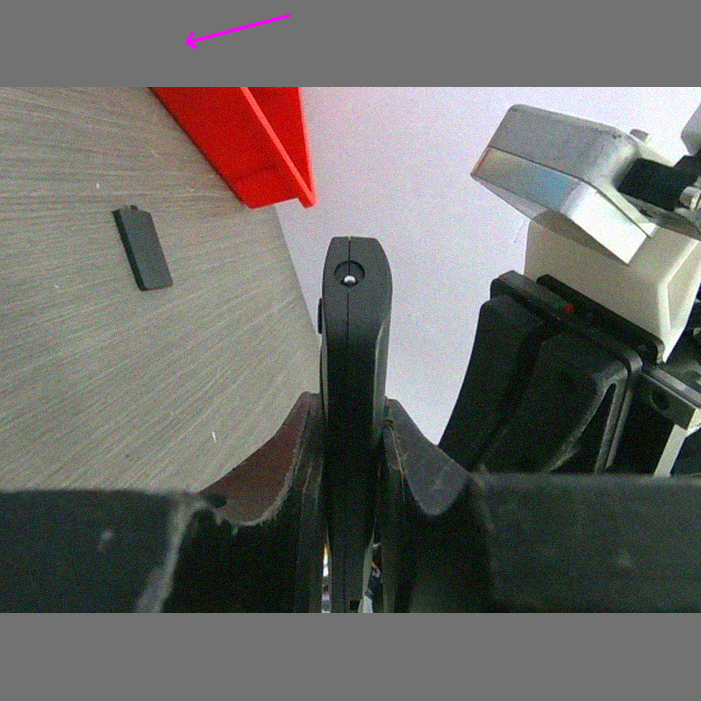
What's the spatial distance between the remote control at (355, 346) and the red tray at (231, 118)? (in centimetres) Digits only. 42.2
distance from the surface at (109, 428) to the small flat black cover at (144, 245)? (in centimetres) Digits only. 13.8
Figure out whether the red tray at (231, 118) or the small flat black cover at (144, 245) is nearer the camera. small flat black cover
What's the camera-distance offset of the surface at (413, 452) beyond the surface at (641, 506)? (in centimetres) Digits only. 6.4
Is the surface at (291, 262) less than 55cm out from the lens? No
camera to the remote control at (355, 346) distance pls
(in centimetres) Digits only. 9.5
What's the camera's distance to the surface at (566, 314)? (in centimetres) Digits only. 15.7
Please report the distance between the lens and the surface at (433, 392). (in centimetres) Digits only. 78.8
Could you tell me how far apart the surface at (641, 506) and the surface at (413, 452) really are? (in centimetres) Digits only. 6.5
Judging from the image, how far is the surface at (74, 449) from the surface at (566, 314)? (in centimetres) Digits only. 24.0
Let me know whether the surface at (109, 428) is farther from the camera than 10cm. Yes
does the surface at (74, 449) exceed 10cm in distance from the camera Yes
